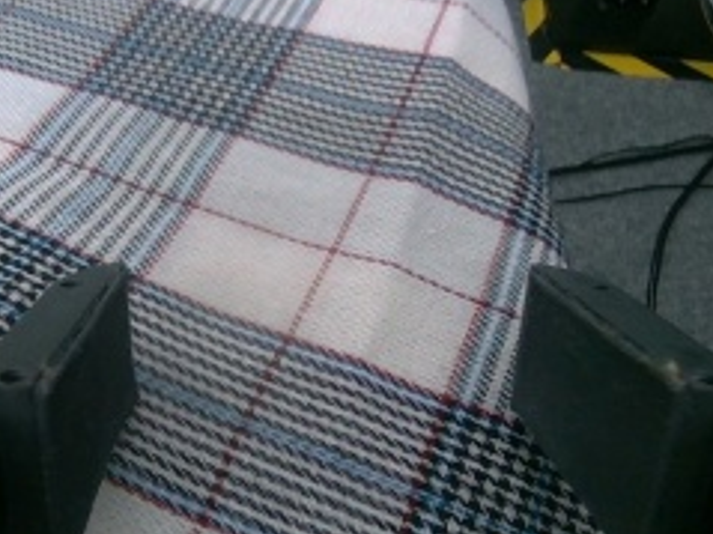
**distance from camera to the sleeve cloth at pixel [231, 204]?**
129 mm.

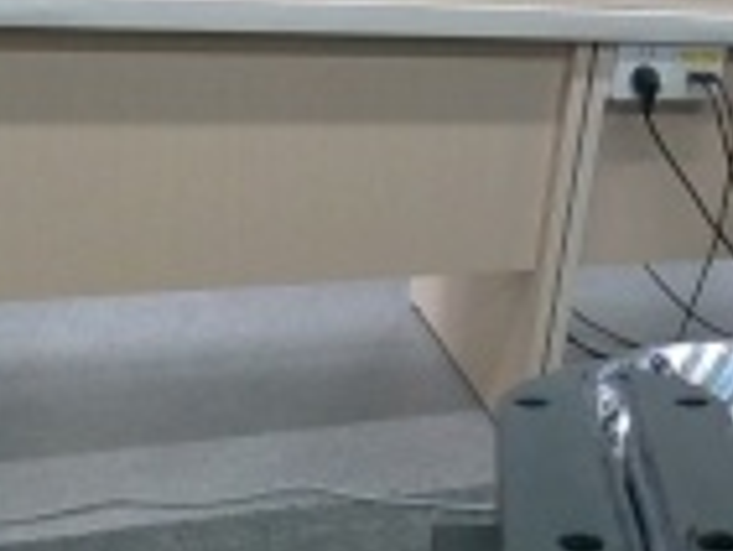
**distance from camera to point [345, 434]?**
1866 mm.

